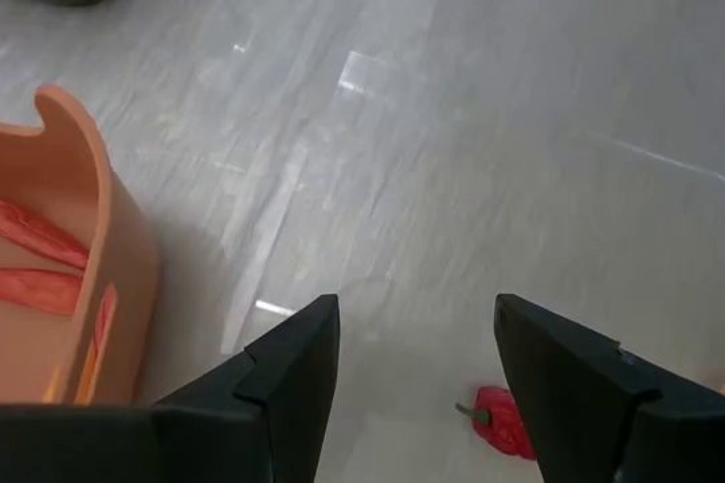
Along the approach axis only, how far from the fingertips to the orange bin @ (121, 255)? 0.016 metres forward.
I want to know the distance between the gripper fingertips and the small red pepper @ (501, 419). approx 0.085 metres
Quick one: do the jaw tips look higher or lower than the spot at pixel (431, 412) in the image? Higher.
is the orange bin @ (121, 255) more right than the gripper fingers no
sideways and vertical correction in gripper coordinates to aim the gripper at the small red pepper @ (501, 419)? 0.038 metres right, 0.065 metres down.
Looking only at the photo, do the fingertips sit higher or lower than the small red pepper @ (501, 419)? Higher.
